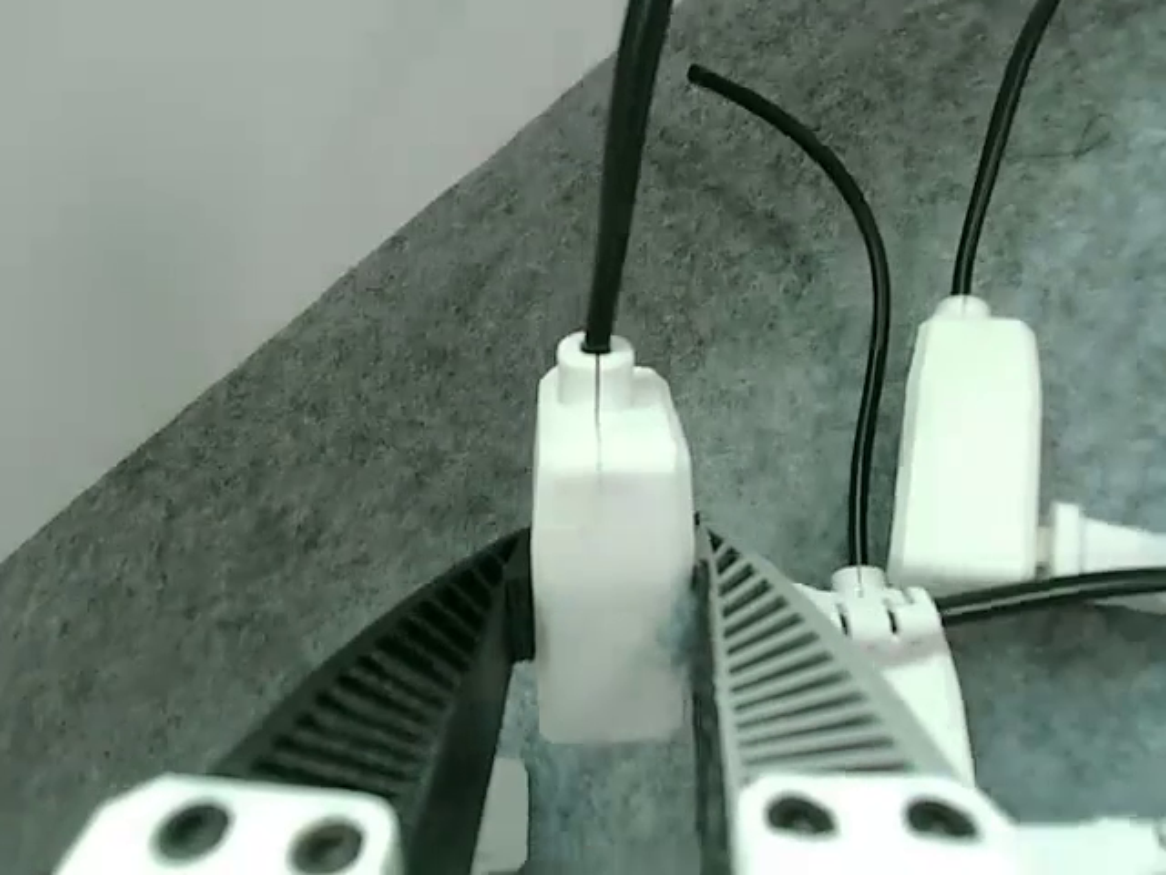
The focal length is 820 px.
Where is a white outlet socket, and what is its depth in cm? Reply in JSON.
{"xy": [609, 529], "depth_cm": 11.3}
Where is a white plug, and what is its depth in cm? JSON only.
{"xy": [1094, 549], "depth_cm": 12.4}
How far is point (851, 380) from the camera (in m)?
0.172
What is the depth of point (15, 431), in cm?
23.6
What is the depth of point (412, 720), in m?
0.090
